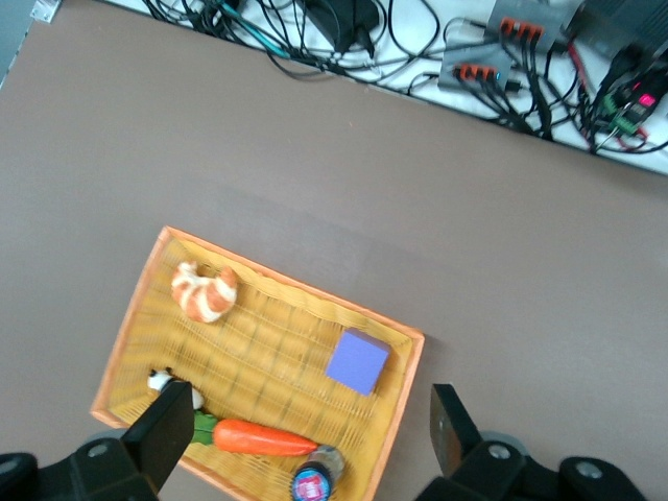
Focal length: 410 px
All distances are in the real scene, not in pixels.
the point at (646, 246) to the point at (428, 165) dist = 29.9 cm
the point at (513, 119) depth (from camera) = 56.4 cm
the tray @ (136, 324) observed depth = 57.5 cm
